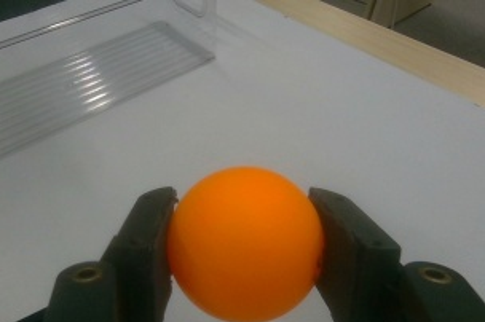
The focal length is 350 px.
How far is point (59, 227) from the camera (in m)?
0.209
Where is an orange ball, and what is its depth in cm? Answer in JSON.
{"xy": [244, 228], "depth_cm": 7.2}
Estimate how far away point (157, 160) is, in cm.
24.3
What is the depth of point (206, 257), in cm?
7.5
